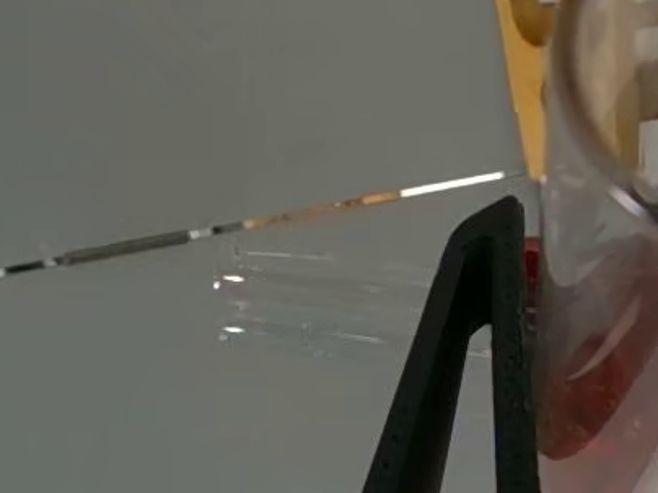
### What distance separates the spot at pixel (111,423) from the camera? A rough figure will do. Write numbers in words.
Forty-two centimetres

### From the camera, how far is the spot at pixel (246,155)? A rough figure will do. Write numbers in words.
Forty-three centimetres

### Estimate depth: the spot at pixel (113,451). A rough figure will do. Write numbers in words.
Forty-three centimetres

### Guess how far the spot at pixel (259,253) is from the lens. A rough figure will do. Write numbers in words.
Forty-three centimetres

